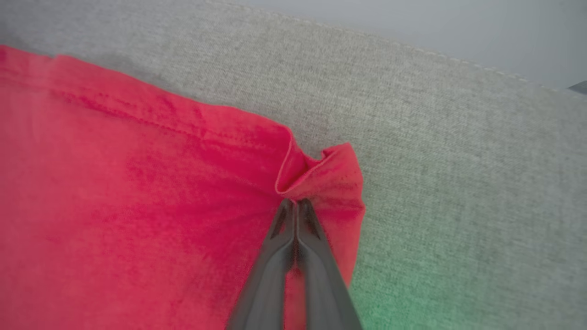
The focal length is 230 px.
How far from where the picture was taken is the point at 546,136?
0.366 ft

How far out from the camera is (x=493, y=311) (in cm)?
9.8

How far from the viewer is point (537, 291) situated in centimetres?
9.8

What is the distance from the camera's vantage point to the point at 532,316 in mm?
96

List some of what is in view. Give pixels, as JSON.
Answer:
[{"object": "red hem", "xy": [321, 178]}]

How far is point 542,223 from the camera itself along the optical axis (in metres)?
0.102

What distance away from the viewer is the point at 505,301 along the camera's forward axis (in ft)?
0.322

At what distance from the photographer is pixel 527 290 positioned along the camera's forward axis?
98 mm
